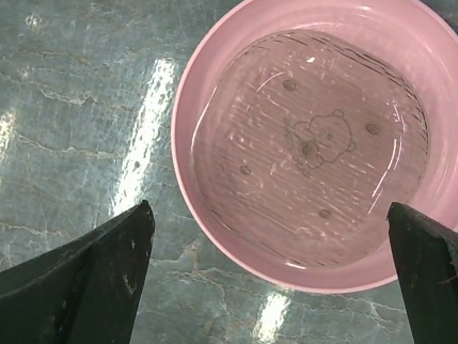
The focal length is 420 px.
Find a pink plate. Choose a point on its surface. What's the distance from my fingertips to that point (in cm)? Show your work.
Where the fingertips would meet: at (270, 218), depth ~ 14.9 cm
Pink plate: at (376, 19), depth ~ 26.5 cm
Ahead = object depth - fingertip depth = 26.5 - 14.9 = 11.6 cm
Right of the fingertips ~ 6.6 cm
Down from the fingertips ~ -11.0 cm
Straight-line distance = sqrt(ahead**2 + right**2 + down**2) = sqrt(11.6**2 + 6.6**2 + (-11.0)**2) = 17.3 cm
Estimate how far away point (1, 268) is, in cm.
33.2
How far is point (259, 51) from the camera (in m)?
0.271
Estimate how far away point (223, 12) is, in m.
0.290
